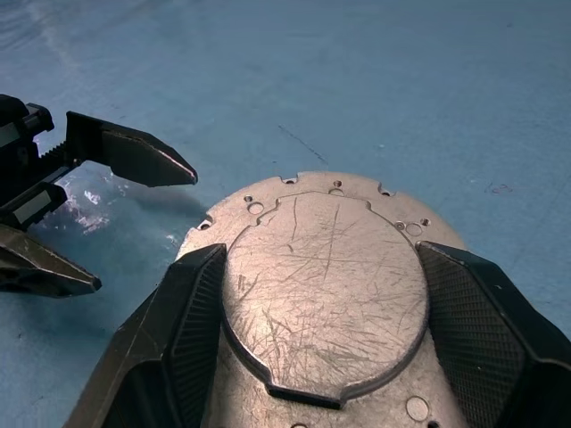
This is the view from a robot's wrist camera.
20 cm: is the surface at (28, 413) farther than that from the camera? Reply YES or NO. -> NO
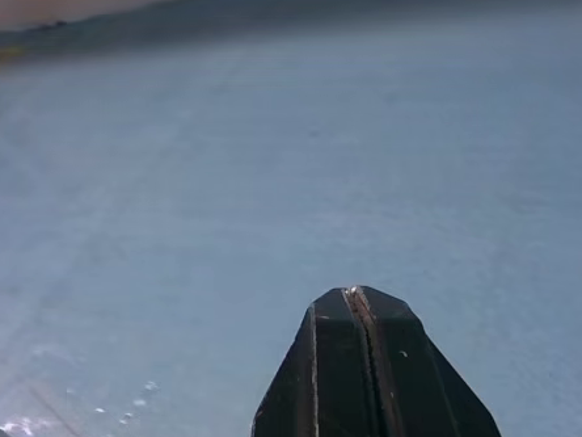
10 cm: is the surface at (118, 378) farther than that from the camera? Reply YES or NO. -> YES
